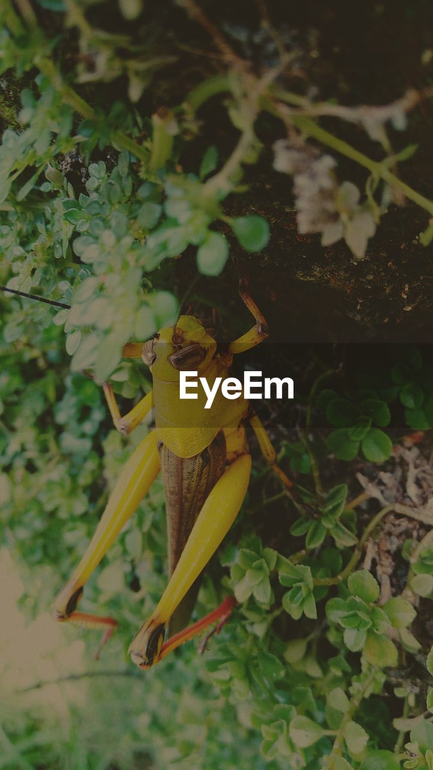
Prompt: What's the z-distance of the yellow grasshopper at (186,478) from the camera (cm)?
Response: Close to 9.8 cm.

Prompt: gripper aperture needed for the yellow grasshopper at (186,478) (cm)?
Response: I'd estimate 3.0 cm.

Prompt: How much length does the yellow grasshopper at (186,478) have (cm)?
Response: I'd guess 7.0 cm.

